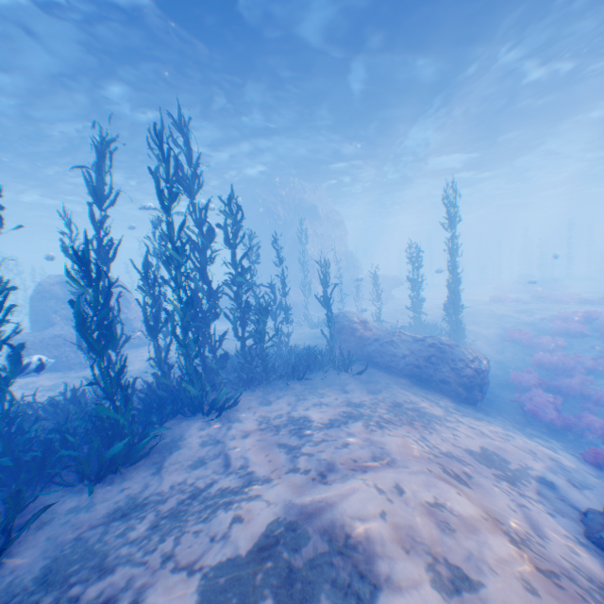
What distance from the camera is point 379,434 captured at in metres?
5.75

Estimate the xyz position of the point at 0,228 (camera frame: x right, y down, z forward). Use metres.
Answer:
(-6.36, -1.54, 6.37)

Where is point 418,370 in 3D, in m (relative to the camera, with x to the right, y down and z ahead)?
(4.26, 2.50, 11.05)

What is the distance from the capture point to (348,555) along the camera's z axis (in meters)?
2.70

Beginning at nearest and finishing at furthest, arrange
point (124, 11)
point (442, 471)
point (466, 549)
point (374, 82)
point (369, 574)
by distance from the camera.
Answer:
point (369, 574)
point (466, 549)
point (442, 471)
point (124, 11)
point (374, 82)

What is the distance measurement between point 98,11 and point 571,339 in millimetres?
24288

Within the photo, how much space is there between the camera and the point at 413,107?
1750 centimetres

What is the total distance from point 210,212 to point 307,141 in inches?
887

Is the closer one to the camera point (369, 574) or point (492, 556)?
point (369, 574)

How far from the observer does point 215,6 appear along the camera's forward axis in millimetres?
10094

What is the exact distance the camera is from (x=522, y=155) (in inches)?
1072

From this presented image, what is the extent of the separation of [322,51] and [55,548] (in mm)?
16678

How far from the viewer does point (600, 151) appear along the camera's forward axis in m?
27.9

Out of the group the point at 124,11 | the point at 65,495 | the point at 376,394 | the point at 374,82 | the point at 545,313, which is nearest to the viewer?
the point at 65,495

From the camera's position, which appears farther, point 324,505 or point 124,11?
point 124,11

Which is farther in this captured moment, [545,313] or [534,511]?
[545,313]

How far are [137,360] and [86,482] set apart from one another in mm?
10404

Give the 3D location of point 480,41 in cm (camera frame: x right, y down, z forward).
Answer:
(751, -1096, 1269)

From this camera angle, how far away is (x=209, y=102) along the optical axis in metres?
15.4

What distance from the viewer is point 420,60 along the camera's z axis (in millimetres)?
13609

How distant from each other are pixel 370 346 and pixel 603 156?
35349 millimetres

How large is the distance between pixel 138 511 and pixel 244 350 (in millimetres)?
5782

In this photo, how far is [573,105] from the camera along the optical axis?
1881 centimetres
